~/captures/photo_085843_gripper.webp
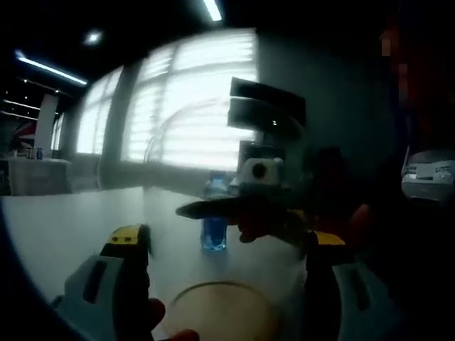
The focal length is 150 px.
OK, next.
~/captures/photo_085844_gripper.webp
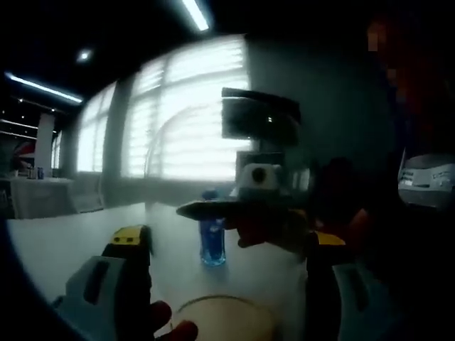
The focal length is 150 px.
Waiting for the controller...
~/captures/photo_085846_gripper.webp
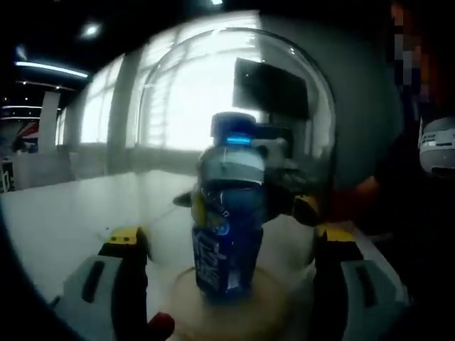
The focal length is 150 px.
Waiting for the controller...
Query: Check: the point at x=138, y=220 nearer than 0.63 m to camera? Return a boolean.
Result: true
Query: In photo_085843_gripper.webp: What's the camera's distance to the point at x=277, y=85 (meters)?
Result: 1.19
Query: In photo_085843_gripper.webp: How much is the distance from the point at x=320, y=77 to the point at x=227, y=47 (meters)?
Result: 1.07
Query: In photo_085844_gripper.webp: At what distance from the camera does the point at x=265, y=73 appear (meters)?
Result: 1.23
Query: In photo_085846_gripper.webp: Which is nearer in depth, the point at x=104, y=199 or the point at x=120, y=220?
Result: point at x=120, y=220
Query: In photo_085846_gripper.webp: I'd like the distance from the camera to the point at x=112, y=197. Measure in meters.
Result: 0.44
